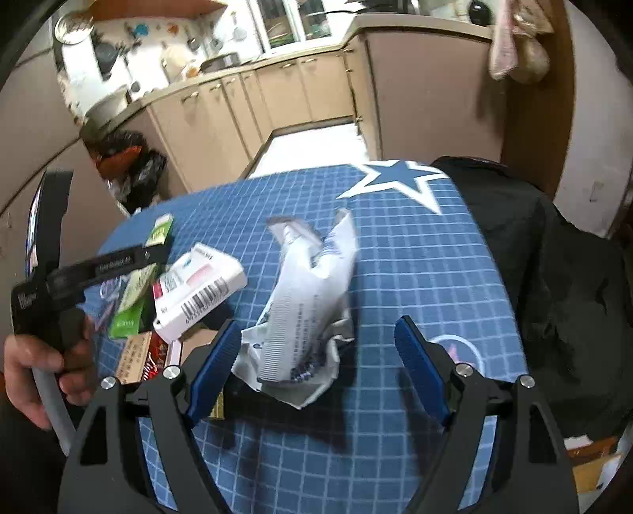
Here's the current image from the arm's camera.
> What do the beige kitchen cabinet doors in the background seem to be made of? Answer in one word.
Wood
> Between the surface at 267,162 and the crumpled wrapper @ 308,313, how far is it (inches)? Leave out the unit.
71.4
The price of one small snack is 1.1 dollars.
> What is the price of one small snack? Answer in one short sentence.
One small snack costs 1.1 dollars.
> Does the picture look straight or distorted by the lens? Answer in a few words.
Distorted by a wide-angle lens
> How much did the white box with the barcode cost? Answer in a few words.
Can't tell from the photo
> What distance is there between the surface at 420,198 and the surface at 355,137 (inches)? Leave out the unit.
68.7
